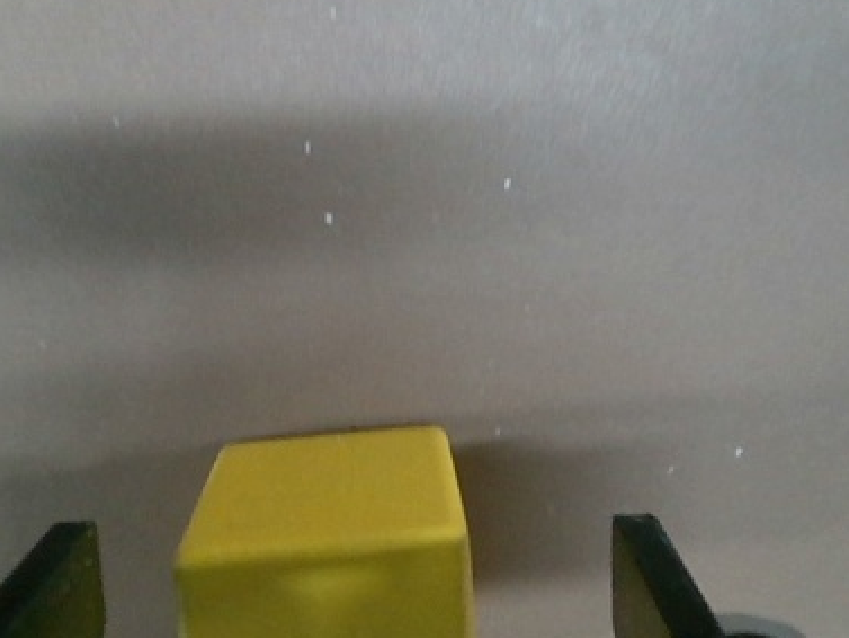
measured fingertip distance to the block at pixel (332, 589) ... 22 mm
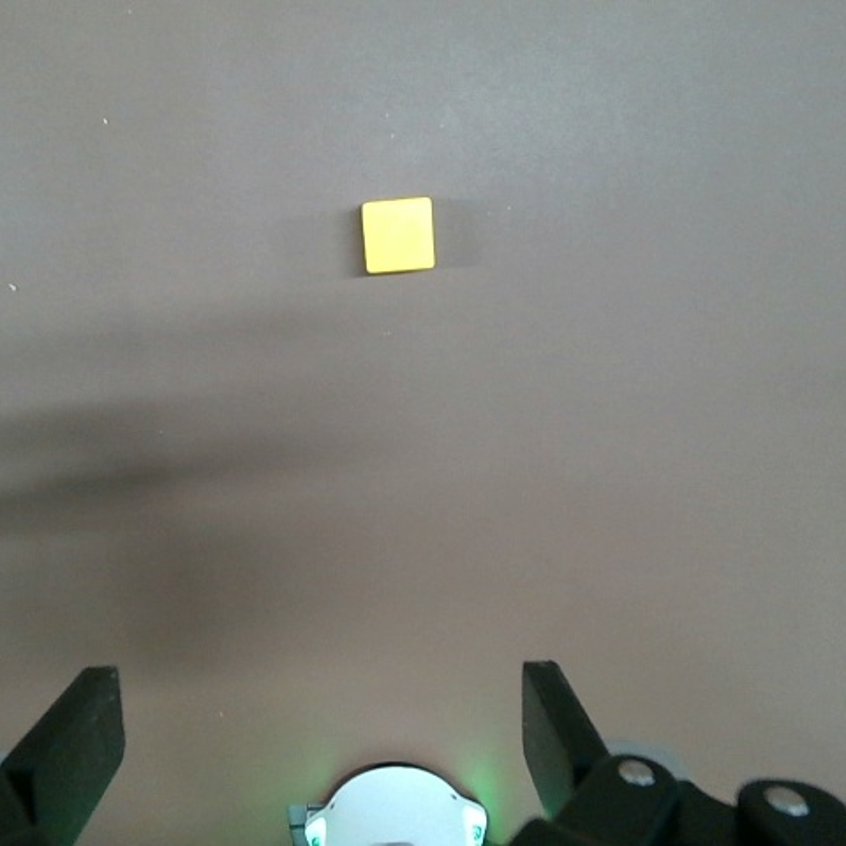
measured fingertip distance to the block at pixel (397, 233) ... 386 mm
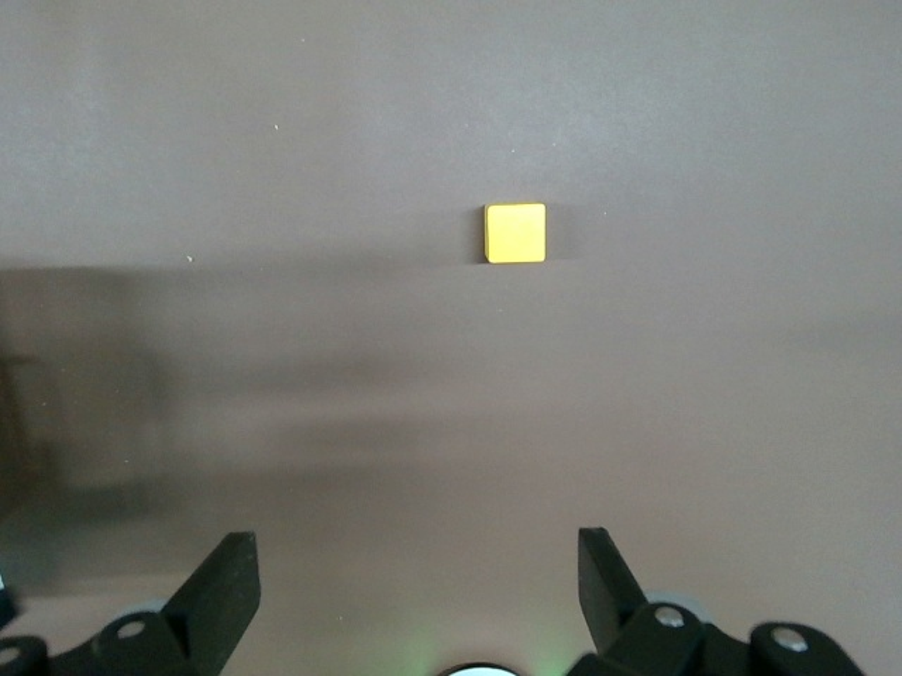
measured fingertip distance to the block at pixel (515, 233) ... 353 mm
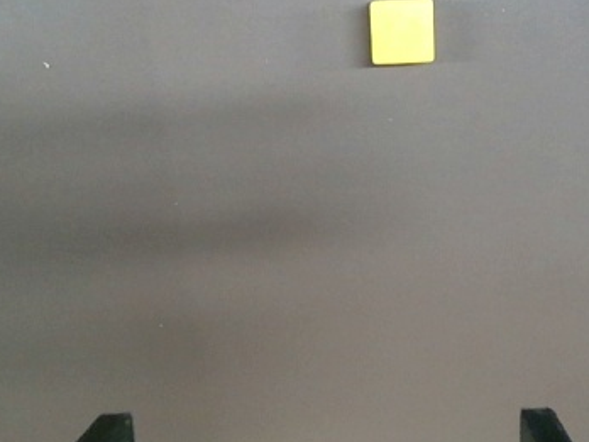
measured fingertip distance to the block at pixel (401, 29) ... 402 mm
